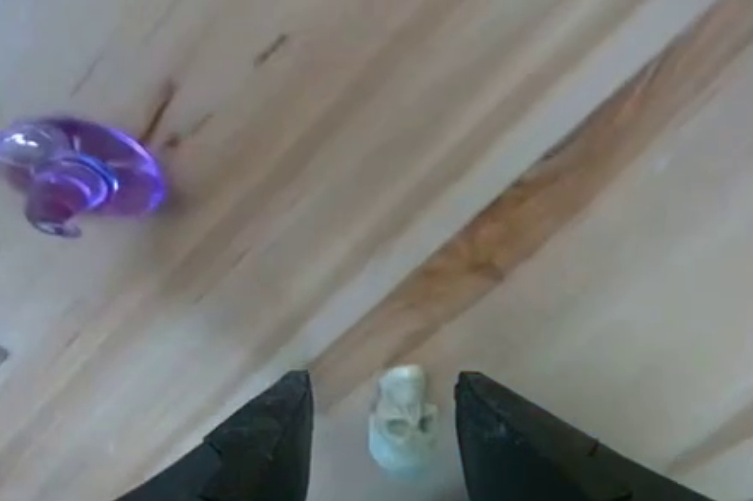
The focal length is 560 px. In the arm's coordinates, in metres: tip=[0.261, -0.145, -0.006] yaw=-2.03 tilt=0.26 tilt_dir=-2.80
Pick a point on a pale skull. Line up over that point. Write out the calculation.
Pale skull: pixel (399, 421)
Where the gripper would land: (380, 375)
Gap right in the picture ≈ 0.005 m
Gap up in the picture ≈ -0.014 m
Picture right, in the arm's axes = (cos(yaw), sin(yaw)) = (cos(-2.03), sin(-2.03)) = (-0.443, -0.896)
Picture up, in the arm's axes = (-sin(yaw), cos(yaw)) = (0.896, -0.443)
Move = gap right × picture right + gap up × picture up = 0.005 × (-0.443, -0.896) + (-0.014) × (0.896, -0.443) = (-0.015, 0.002) m
Goal = tip + move = (0.261, -0.145) + (-0.015, 0.002) = (0.246, -0.143) m
Distance to move = √((-0.015)² + 0.002²) = 0.015 m
Lined up before moving (within 0.02 m)? 0.015 < 0.02, so yes
